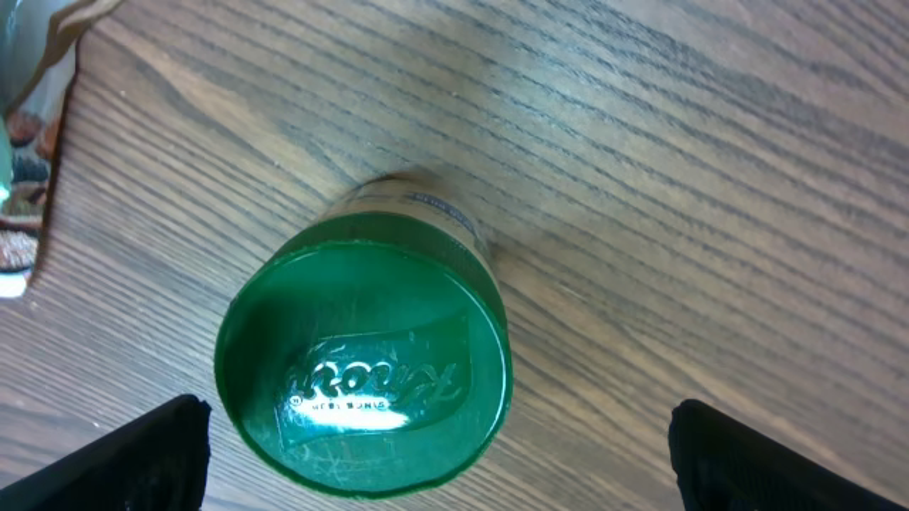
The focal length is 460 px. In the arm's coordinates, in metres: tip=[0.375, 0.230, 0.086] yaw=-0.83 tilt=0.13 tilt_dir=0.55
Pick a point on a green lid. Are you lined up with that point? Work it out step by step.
Green lid: at (364, 359)
Where the gripper would land: (449, 407)
Error right in the picture ≈ -0.018 m
Error up in the picture ≈ 0.011 m
Picture right, in the arm's axes = (cos(yaw), sin(yaw)) = (cos(-0.83), sin(-0.83)) = (0.675, -0.738)
Picture up, in the arm's axes = (-sin(yaw), cos(yaw)) = (0.738, 0.675)
Move = error right × picture right + error up × picture up = -0.018 × (0.675, -0.738) + 0.011 × (0.738, 0.675) = (-0.004, 0.021) m
Target = tip + move = (0.375, 0.230) + (-0.004, 0.021) = (0.371, 0.251) m
Length of the move = √((-0.004)² + 0.021²) = 0.021 m
Lined up (within 0.02 m)? 0.021 ≥ 0.02, so no
